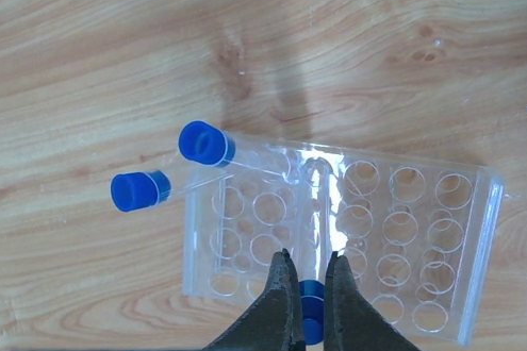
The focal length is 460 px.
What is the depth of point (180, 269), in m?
0.253
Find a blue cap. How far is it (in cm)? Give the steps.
Pixel: (142, 188)
Edges: (111, 195), (169, 184)
Size in the image = √((169 - 111)² + (195 - 184)²) = 59 px
True size ≈ 1.9 cm
Distance = focal length · true size / size in the image = 460 · 1.9 / 59 = 14.8 cm
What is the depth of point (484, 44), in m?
0.201
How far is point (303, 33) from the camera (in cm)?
21.3
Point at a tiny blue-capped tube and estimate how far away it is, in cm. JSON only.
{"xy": [220, 149], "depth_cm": 14.9}
